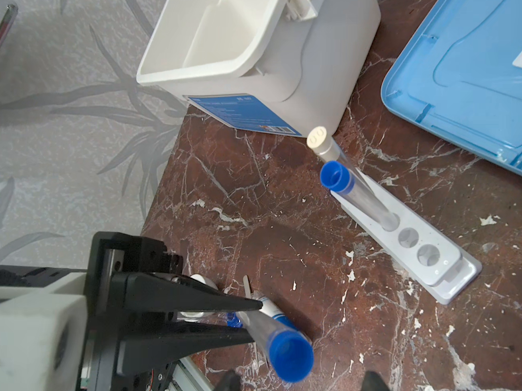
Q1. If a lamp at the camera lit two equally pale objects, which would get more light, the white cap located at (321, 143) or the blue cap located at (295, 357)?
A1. the blue cap

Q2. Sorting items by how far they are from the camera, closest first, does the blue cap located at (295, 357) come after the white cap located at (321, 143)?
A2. no

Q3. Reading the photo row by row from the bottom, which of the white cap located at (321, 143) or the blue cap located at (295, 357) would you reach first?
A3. the blue cap

